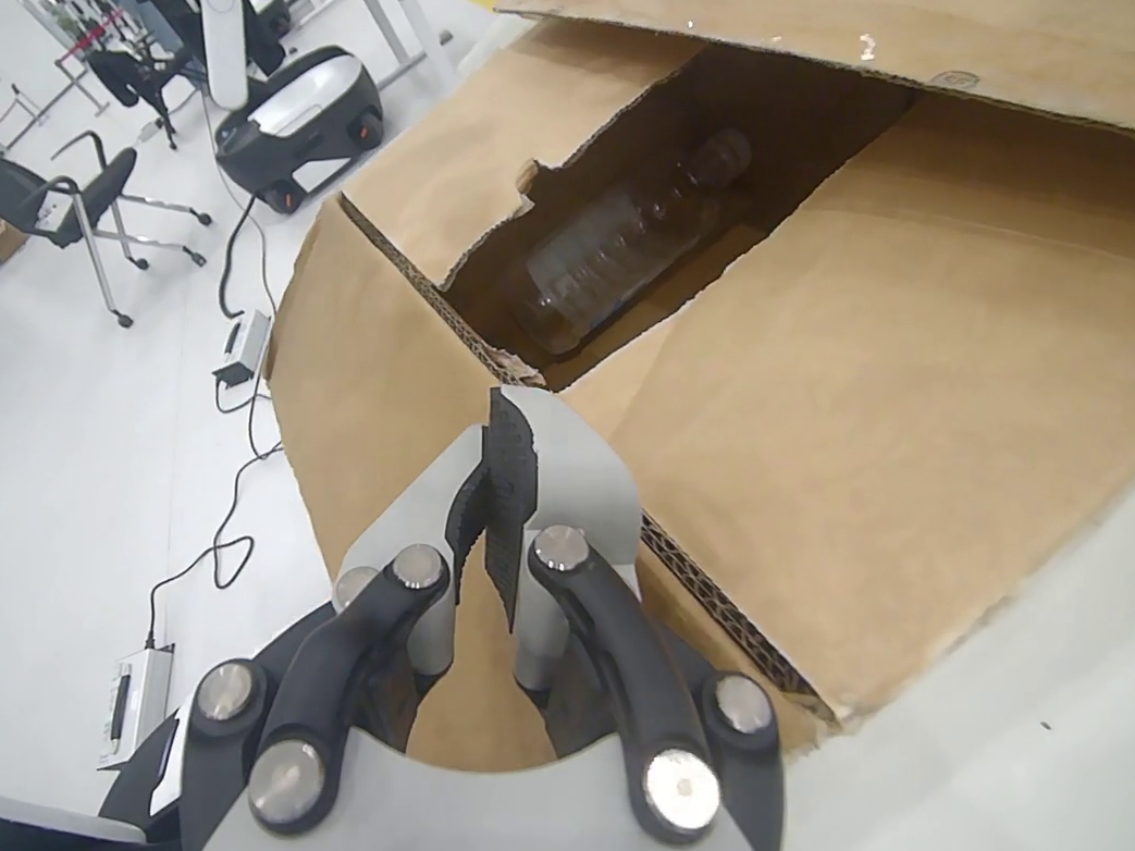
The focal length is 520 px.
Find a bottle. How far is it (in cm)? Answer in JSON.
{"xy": [600, 258], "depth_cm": 34.3}
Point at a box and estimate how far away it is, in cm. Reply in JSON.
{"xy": [856, 402], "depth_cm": 11.9}
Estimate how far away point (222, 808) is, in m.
0.058
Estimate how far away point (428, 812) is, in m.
0.055
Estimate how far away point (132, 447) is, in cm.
176.7
